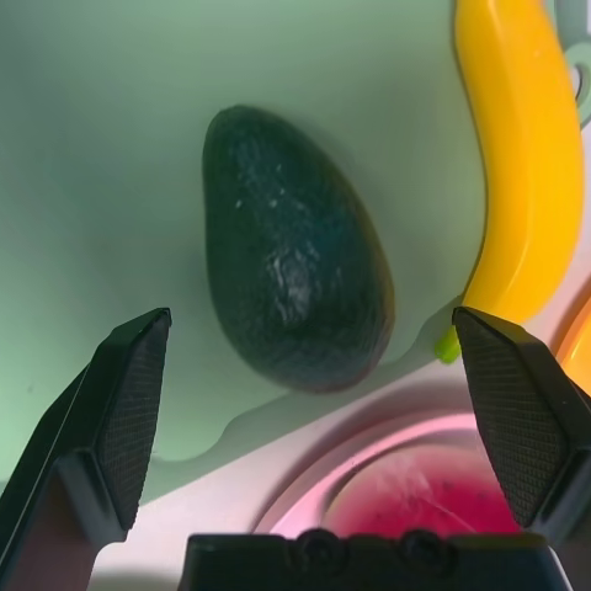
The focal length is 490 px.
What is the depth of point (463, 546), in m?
0.06
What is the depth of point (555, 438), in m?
0.08
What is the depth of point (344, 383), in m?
0.16
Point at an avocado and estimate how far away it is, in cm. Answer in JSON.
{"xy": [292, 297], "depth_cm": 14.3}
